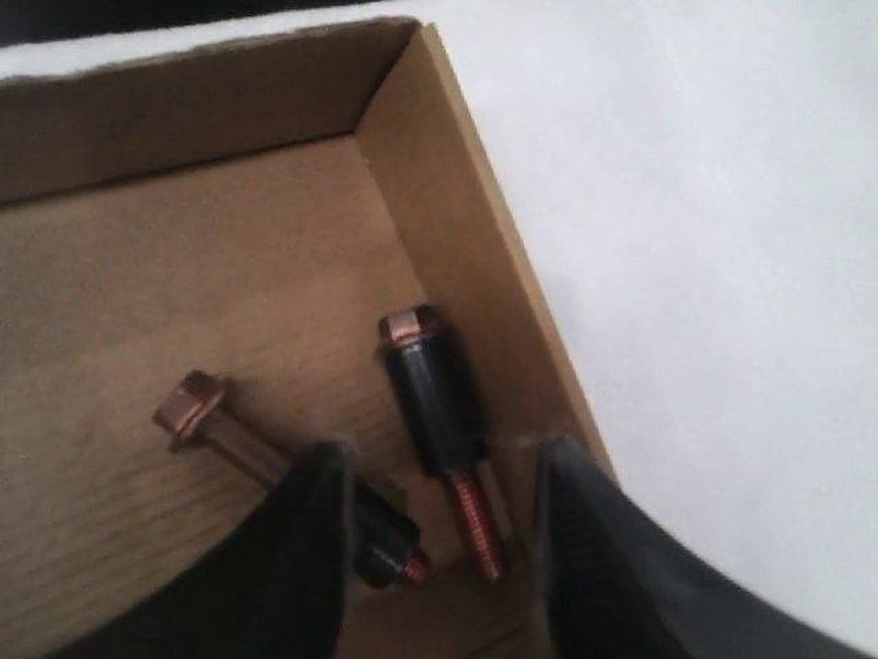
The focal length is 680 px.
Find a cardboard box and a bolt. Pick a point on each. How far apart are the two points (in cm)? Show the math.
Cardboard box: pixel (221, 209), depth ≈ 19.0 cm
Bolt: pixel (431, 378), depth ≈ 17.7 cm
Offset in the image plane ≈ 7.5 cm
Depth offset = 19.0 - 17.7 = 1.3 cm
Total distance = √(offset in the image plane² + depth offset²) = √(7.5² + 1.3²) = 7.6 cm
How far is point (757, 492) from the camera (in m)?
0.239
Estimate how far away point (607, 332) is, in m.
0.230
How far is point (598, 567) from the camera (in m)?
0.081
